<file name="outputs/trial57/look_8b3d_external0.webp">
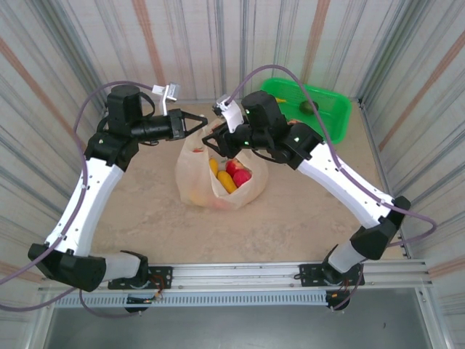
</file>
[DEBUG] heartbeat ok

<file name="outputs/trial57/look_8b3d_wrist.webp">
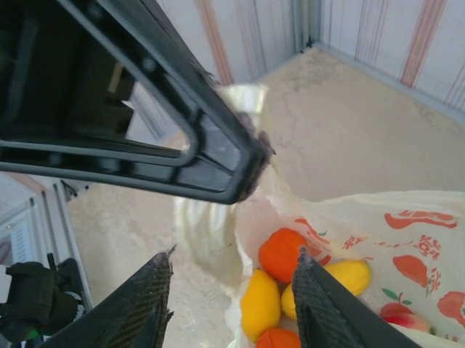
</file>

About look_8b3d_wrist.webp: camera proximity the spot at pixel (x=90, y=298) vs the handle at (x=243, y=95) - The handle at (x=243, y=95)
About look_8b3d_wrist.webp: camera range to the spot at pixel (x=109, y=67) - 0.09 meters
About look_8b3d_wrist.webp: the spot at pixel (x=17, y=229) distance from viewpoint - 0.62 meters
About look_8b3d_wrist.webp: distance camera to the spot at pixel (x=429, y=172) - 0.47 meters
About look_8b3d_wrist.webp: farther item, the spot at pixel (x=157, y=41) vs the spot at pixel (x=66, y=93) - The spot at pixel (x=66, y=93)
